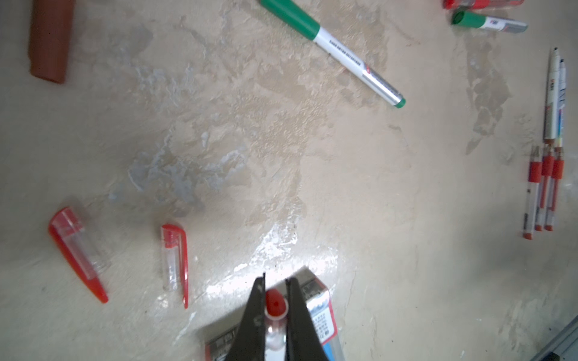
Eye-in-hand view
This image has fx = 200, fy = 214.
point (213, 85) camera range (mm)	127
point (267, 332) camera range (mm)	64
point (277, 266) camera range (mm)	155
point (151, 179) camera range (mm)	119
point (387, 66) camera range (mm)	182
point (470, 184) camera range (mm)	249
